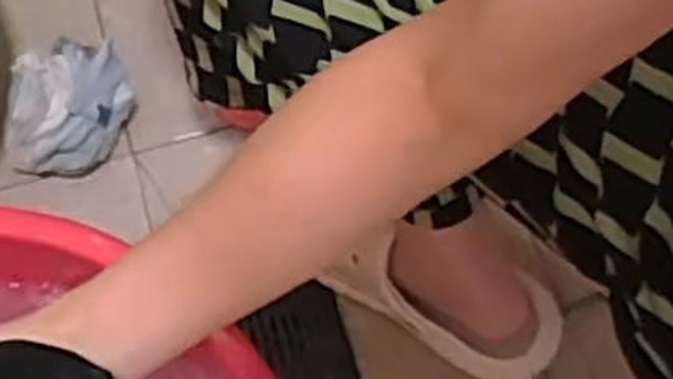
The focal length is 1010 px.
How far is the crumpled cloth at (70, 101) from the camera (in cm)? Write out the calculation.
Edges: (70, 41), (70, 177)
Physical span ~ 12.1 cm
Apparent span = 177 - 41 = 136 px
Distance = focal length * physical span / apparent span = 1010 * 12.1 / 136 = 89.9 cm
